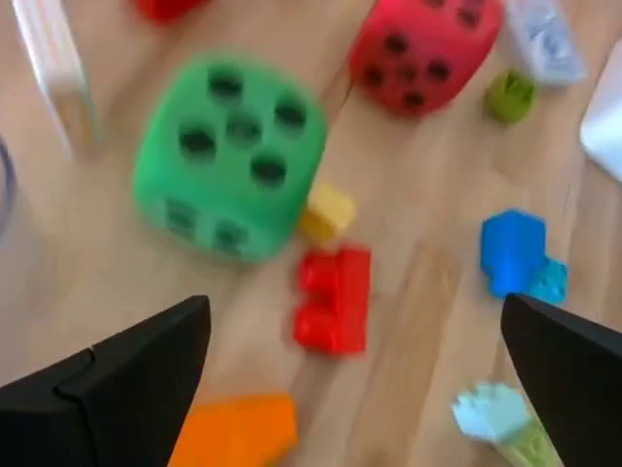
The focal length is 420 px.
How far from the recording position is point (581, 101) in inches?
15.69

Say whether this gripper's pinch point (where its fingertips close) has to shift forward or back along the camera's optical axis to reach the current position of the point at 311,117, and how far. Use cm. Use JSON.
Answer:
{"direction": "forward", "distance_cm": 9.8}

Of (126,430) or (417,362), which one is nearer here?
(126,430)

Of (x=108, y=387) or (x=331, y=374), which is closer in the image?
(x=108, y=387)

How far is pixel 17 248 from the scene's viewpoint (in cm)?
22.3

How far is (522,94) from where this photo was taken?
34.6cm

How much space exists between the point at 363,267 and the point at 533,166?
21.0cm

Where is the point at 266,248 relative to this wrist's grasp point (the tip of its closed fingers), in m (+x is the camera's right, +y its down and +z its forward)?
(-0.036, -0.013, 0.104)

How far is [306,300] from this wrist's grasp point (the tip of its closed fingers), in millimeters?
145

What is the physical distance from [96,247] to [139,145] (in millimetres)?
67

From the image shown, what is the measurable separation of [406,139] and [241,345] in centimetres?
19.4

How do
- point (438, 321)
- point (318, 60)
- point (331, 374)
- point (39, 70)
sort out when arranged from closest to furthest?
1. point (39, 70)
2. point (331, 374)
3. point (438, 321)
4. point (318, 60)

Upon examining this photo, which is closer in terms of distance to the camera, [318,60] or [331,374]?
[331,374]

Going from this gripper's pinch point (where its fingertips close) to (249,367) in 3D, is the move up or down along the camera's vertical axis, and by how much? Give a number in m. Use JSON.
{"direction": "down", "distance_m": 0.057}

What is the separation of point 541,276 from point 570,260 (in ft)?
0.216

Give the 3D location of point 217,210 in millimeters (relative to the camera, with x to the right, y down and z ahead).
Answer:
(-41, -10, 186)

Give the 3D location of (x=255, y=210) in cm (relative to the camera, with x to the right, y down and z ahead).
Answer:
(-2.4, -1.0, 18.7)

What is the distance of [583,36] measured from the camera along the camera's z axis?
0.430m

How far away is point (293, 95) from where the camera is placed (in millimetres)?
207

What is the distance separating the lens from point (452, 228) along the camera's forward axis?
0.311 metres

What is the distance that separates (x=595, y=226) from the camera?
35.7 cm

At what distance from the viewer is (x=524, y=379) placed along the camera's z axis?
0.096 m

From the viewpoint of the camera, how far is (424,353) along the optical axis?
0.276m

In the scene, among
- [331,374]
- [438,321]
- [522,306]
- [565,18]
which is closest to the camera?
[522,306]

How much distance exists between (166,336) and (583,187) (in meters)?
0.398

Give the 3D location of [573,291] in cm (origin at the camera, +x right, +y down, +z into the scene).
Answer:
(21.1, 4.6, 32.9)

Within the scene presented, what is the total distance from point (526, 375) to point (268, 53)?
10.95 inches
